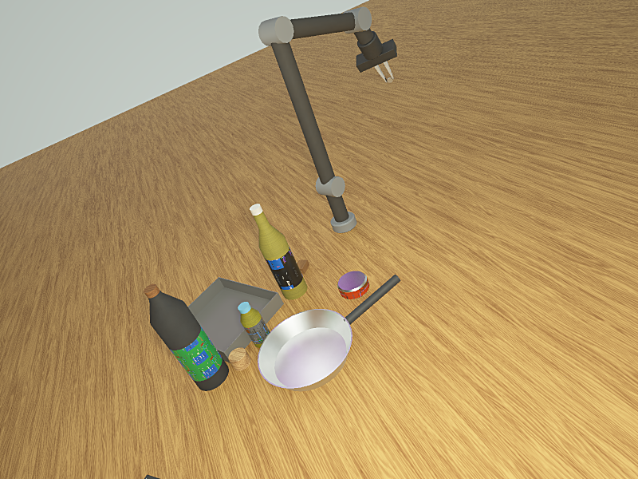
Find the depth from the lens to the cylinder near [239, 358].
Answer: The camera is 1.12 m from the cylinder near [239, 358].
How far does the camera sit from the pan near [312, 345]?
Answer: The pan near [312, 345] sits about 1.12 m away.
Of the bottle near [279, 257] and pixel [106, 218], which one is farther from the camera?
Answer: It would be pixel [106, 218].
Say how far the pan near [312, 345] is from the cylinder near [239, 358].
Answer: Close to 0.18 m.
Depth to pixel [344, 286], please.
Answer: That's 1.21 m.
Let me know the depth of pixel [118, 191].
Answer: The depth is 2.68 m.
